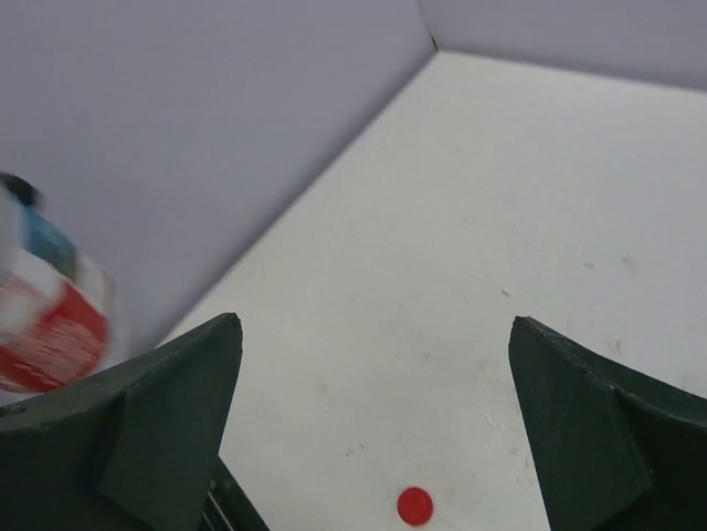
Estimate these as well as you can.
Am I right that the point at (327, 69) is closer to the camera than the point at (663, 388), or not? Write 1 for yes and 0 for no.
0

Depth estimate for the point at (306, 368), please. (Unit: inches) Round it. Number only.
23

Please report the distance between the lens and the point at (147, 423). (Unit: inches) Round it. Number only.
4

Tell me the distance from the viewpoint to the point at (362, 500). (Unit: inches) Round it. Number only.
18

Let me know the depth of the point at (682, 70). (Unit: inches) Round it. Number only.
22

